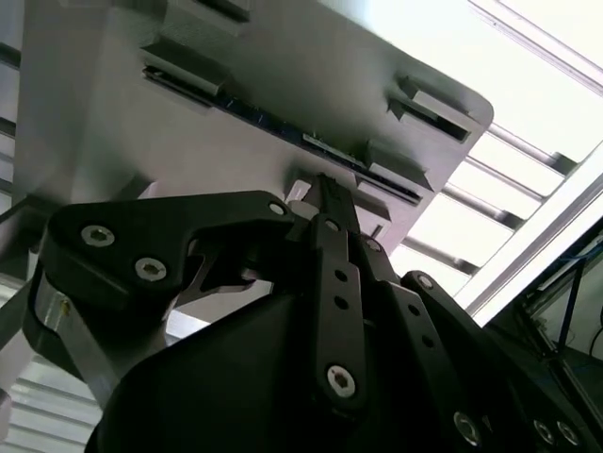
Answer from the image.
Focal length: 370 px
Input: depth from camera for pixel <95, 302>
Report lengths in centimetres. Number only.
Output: 7.3
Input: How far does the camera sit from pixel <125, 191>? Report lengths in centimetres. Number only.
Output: 19.2
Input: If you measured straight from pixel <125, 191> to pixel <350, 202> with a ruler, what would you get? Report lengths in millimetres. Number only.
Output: 117
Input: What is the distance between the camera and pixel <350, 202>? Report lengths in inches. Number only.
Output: 6.1
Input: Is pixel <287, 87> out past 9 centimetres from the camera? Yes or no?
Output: Yes
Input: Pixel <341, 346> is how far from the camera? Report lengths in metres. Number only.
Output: 0.074
